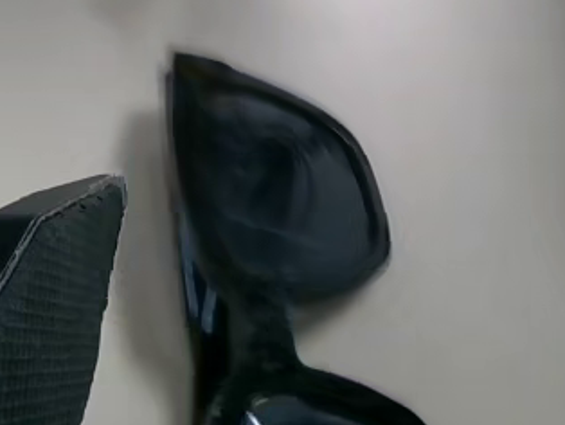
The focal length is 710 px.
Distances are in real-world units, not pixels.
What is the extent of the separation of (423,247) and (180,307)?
5.7cm

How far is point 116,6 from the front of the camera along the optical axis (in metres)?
0.192

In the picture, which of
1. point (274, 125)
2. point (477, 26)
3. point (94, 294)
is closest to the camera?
point (94, 294)

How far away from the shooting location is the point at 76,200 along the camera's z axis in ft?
0.292

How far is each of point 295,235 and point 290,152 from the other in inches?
0.87

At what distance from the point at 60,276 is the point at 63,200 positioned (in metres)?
0.010

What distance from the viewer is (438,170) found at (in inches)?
6.97

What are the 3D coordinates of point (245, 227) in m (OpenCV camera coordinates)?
(-0.007, 0.003, 0.146)

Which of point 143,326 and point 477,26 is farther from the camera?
point 477,26

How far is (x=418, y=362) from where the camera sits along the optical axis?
0.501 ft

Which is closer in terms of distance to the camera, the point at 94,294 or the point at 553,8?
the point at 94,294

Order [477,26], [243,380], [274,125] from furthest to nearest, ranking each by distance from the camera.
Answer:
[477,26] → [274,125] → [243,380]

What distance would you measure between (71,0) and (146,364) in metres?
0.104

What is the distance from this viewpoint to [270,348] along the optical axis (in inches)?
5.35

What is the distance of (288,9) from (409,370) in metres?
0.104

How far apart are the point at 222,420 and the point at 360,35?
0.382 feet

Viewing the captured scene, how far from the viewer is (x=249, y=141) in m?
0.158

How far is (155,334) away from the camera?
0.150 meters

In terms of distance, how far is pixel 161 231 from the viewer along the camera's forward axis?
0.162 metres

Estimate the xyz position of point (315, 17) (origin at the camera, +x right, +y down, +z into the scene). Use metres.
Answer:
(0.010, -0.056, 0.198)

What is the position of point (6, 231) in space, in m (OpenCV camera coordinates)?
(-0.029, 0.002, 0.077)

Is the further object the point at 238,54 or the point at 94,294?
the point at 238,54

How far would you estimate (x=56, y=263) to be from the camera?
0.266ft
